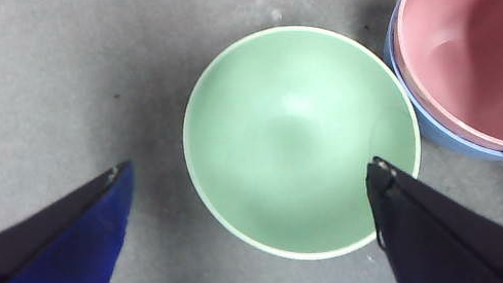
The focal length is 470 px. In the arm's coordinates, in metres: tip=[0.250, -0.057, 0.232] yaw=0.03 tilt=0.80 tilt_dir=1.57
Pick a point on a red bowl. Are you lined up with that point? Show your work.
Red bowl: pixel (480, 43)
Where the gripper would land if lowered straight down: (245, 240)
Gap right in the image ≈ 0.198 m
Gap up in the image ≈ 0.162 m
Image right, in the arm's axes = (cos(yaw), sin(yaw)) = (cos(0.03), sin(0.03)) = (1.000, 0.030)
Image up, in the arm's axes = (-sin(yaw), cos(yaw)) = (-0.030, 1.000)
Move = gap right * image right + gap up * image up = 0.198 * (1.000, 0.030) + 0.162 * (-0.030, 1.000) = (0.193, 0.168) m
Goal = tip + move = (0.250, -0.057) + (0.193, 0.168) = (0.443, 0.111) m
Length of the move = sqrt(0.193^2 + 0.168^2) = 0.256 m
Lined up (within 0.02 m)? 0.256 >= 0.02, so no
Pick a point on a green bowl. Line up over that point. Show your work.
Green bowl: pixel (300, 142)
Where the gripper would land if lowered straight down: (245, 240)
Gap right in the image ≈ 0.044 m
Gap up in the image ≈ 0.079 m
Image right, in the arm's axes = (cos(yaw), sin(yaw)) = (cos(0.03), sin(0.03)) = (1.000, 0.030)
Image up, in the arm's axes = (-sin(yaw), cos(yaw)) = (-0.030, 1.000)
Move = gap right * image right + gap up * image up = 0.044 * (1.000, 0.030) + 0.079 * (-0.030, 1.000) = (0.042, 0.080) m
Goal = tip + move = (0.250, -0.057) + (0.042, 0.080) = (0.292, 0.023) m
Length of the move = sqrt(0.042^2 + 0.080^2) = 0.090 m
Lined up before moving (within 0.02 m)? 0.090 >= 0.02, so no
